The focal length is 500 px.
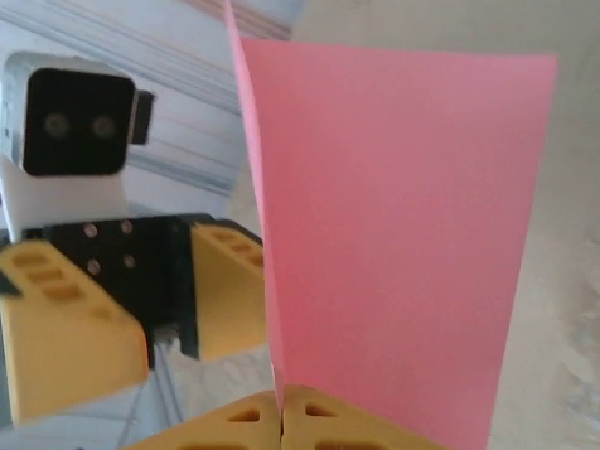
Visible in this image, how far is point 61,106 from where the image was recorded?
0.18m

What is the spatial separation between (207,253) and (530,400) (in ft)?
0.58

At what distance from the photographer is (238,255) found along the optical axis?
0.634ft

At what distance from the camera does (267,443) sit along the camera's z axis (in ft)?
0.23

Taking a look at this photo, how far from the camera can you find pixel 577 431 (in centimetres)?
22.5

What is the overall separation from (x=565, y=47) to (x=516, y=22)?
4.7 cm

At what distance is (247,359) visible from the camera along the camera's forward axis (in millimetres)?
508

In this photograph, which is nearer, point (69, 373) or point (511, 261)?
point (69, 373)

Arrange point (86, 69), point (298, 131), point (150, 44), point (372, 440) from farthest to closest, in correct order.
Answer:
point (150, 44) > point (86, 69) > point (298, 131) > point (372, 440)

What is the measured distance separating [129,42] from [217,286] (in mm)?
501

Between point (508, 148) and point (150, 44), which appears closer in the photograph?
point (508, 148)

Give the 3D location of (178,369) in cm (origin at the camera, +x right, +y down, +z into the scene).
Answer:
(-16.6, 19.8, 66.8)

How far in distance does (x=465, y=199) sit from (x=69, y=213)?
149 mm

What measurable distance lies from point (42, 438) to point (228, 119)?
568mm

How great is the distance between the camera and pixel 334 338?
13.0 cm

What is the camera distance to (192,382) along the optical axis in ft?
2.03

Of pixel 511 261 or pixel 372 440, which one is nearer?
pixel 372 440

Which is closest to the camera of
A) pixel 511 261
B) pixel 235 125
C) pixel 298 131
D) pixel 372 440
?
pixel 372 440

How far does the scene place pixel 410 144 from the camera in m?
0.13

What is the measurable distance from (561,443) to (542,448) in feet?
0.03

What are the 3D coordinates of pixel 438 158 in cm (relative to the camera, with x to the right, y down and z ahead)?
(3.7, -1.8, 13.3)

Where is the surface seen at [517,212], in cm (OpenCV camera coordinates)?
(6.2, -0.4, 14.4)

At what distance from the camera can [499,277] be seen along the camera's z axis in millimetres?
146
